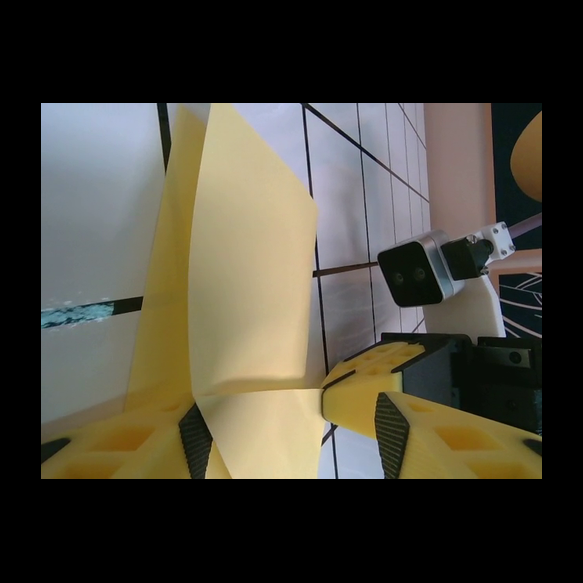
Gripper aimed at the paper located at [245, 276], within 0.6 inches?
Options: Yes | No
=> No
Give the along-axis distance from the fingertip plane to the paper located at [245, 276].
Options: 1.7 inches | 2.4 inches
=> 1.7 inches
